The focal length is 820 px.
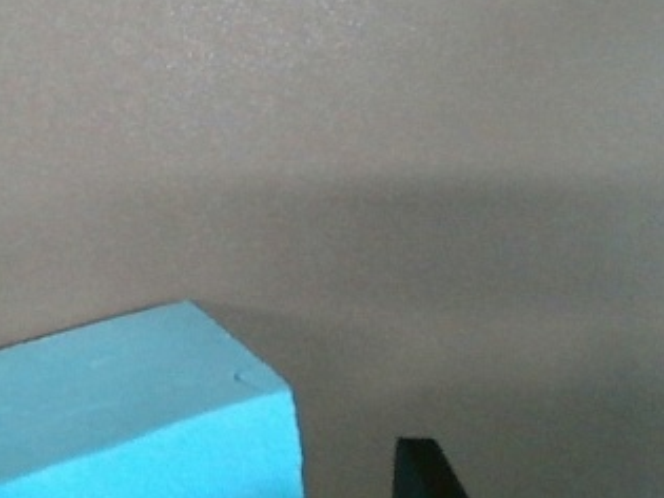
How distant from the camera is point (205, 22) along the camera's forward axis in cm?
17.2

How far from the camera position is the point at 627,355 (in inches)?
8.87

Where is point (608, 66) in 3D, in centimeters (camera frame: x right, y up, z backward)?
(6.8, 4.6, -21.1)

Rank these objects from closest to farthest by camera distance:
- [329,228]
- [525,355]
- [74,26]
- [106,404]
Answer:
[106,404] < [74,26] < [329,228] < [525,355]

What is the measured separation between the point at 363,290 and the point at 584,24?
0.281 feet

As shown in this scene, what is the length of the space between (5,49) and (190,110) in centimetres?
4.1

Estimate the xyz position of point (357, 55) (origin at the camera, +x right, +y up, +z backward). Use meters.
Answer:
(0.006, 0.044, -0.186)

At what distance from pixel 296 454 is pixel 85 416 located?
3.4cm

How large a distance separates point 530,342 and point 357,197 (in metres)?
0.059

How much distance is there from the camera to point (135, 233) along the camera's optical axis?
0.567 ft

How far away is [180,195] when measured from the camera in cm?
17.5

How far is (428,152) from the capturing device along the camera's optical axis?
19.6 centimetres

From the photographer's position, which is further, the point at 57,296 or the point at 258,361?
the point at 57,296

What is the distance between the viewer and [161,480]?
0.123m

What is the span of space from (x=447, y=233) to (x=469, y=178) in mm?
14

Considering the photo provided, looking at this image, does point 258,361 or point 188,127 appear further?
point 188,127

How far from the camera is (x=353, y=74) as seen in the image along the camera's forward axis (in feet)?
0.611

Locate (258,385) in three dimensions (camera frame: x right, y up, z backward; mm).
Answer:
(-12, -22, -134)

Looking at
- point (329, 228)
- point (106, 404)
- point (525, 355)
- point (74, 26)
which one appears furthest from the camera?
point (525, 355)

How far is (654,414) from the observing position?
0.231 metres

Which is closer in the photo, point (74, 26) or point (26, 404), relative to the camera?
point (26, 404)

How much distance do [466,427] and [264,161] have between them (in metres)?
0.083

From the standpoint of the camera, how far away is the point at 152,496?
0.402 feet
